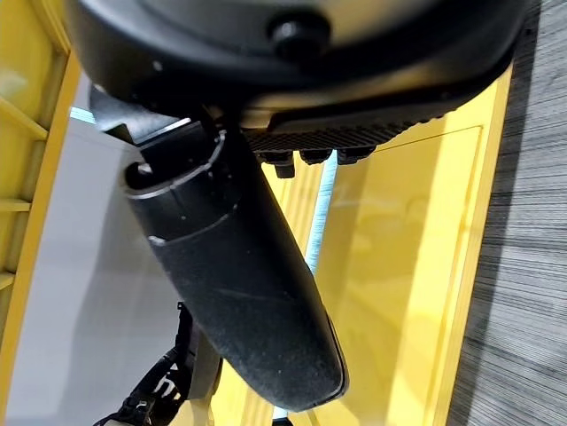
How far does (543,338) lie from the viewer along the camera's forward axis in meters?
0.50

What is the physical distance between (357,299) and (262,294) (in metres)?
0.66

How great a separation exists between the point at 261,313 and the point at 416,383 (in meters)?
0.59

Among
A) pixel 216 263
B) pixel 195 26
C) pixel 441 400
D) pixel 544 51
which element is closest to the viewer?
pixel 195 26

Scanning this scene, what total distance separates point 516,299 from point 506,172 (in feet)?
0.91

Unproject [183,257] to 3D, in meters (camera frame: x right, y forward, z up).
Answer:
(-0.023, 0.061, -0.008)

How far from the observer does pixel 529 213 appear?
56.0 centimetres

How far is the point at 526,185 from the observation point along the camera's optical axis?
573 mm

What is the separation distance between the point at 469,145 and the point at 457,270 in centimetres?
23.9

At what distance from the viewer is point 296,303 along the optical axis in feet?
0.23

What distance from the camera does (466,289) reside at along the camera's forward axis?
0.49 meters

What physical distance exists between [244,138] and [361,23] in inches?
1.18

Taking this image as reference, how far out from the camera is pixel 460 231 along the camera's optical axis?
1.637ft

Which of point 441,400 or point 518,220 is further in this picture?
point 518,220

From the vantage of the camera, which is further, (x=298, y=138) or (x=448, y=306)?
(x=448, y=306)

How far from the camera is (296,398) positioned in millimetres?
86

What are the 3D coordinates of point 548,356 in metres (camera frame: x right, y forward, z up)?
(0.494, 0.491, -0.252)

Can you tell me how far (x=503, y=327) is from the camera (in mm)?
563

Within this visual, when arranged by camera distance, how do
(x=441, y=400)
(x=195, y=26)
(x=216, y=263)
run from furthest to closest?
(x=441, y=400) → (x=216, y=263) → (x=195, y=26)

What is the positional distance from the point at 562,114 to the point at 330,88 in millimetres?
758

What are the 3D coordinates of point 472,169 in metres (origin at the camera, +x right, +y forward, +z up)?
(0.353, 0.502, 0.095)

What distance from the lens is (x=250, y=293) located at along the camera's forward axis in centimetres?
6.7

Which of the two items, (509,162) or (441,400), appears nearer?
(441,400)
